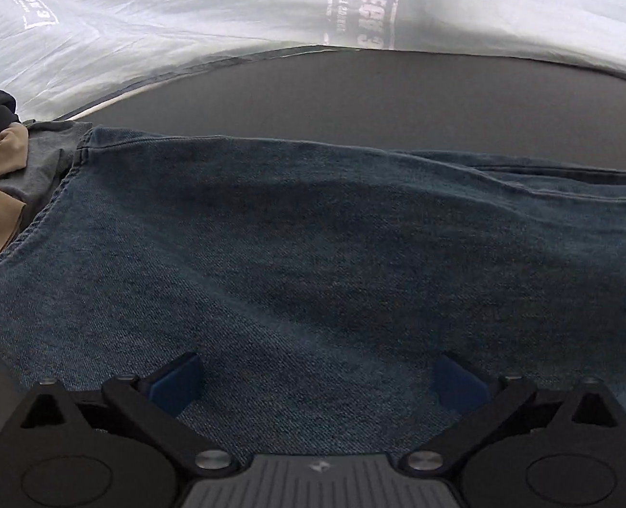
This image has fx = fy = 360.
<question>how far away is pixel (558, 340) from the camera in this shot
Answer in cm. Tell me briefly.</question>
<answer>Depth: 13.0 cm.</answer>
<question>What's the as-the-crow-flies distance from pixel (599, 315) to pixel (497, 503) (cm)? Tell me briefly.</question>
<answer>Roughly 13.9 cm.</answer>
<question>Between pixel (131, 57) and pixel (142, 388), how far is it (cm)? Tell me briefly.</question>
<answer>They're about 48.7 cm apart.</answer>
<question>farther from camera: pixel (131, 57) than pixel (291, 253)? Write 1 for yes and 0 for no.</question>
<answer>1</answer>
